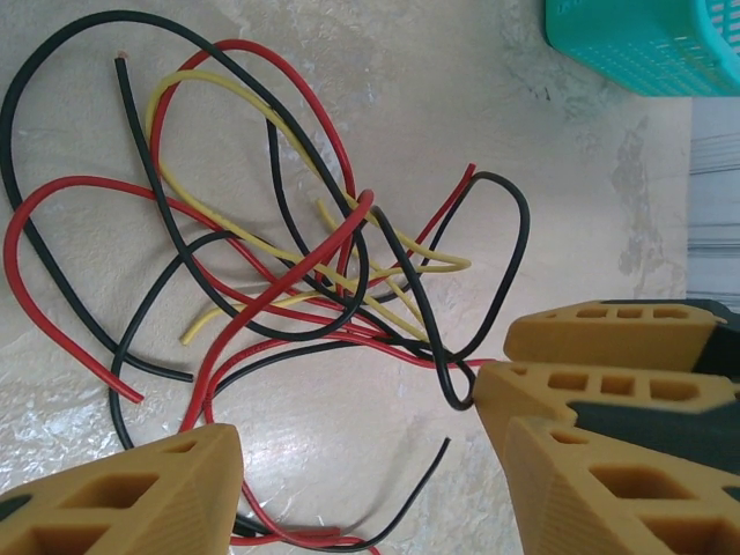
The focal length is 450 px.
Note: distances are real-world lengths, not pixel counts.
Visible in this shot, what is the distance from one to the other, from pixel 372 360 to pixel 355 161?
0.104 meters

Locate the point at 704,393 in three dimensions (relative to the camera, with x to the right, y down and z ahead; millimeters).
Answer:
(78, 27, 102)

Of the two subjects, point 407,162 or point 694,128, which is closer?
point 407,162

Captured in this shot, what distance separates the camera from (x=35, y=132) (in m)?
0.143

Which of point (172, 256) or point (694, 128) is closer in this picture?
point (172, 256)

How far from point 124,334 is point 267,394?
0.067 meters

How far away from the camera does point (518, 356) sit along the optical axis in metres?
0.174

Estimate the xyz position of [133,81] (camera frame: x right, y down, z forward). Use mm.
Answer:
(-84, -70, 161)

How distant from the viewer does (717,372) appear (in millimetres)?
136

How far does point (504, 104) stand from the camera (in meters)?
0.308

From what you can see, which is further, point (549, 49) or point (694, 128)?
point (694, 128)

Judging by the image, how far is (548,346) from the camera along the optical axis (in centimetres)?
16.4

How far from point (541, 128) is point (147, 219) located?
29.1cm

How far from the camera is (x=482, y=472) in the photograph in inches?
12.15

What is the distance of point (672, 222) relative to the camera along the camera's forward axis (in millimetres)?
541

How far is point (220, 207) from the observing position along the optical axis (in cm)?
18.4

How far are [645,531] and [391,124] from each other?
0.722 ft

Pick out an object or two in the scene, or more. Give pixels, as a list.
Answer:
- tangled cables [289, 242]
